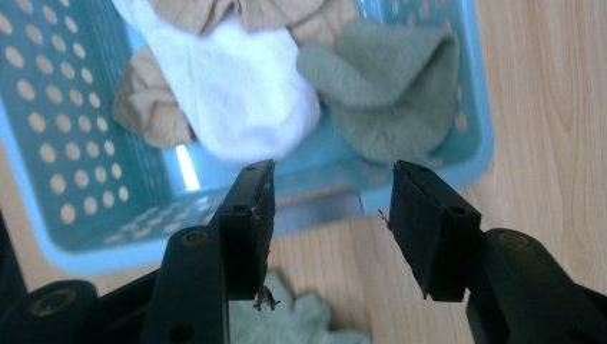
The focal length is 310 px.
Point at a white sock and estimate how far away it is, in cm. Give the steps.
Position in the image: (246, 99)
Endpoints: (174, 93), (277, 28)
Size in the image = √((277 - 174)² + (93 - 28)²) = 122 px
True size ≈ 7.4 cm
Distance = focal length × true size / size in the image = 310 × 7.4 / 122 = 18.8 cm
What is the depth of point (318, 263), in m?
0.232
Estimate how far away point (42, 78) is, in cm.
15.2
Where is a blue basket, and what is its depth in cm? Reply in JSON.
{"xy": [115, 192], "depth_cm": 18.8}
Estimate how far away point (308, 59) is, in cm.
16.3
